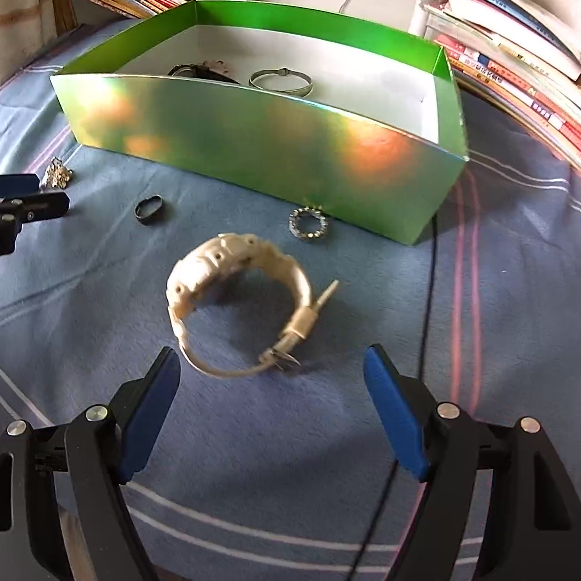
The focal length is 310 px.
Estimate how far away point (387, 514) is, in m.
0.106
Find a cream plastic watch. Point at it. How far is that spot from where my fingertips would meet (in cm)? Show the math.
Where the fingertips would meet: at (276, 355), depth ≈ 12.9 cm
Cream plastic watch: at (224, 255), depth ≈ 12.3 cm
Ahead = object depth - fingertip depth = 12.3 - 12.9 = -0.6 cm
Right of the fingertips ≈ -2.1 cm
Down from the fingertips ≈ -4.3 cm
Total distance = sqrt(ahead^2 + right^2 + down^2) = sqrt((-0.6)^2 + (-2.1)^2 + (-4.3)^2) = 4.8 cm
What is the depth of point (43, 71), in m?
0.319
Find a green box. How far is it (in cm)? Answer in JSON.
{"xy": [374, 149], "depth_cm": 12.9}
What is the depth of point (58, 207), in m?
0.171
